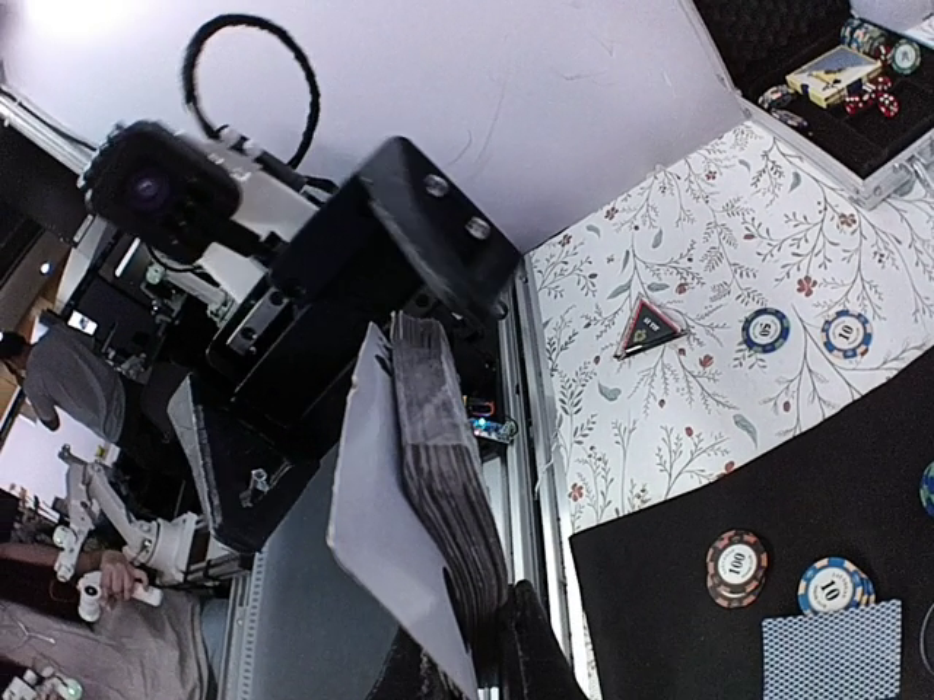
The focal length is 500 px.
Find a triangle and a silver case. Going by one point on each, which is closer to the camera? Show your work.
Triangle: at (650, 328), depth ≈ 41.6 cm
Silver case: at (873, 193), depth ≈ 29.6 cm
Comparison: 29.6 < 41.6
Answer: silver case
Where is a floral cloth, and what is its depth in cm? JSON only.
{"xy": [734, 232], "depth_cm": 40.1}
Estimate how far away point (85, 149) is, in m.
0.49
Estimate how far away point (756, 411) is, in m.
0.32
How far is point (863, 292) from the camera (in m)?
0.29
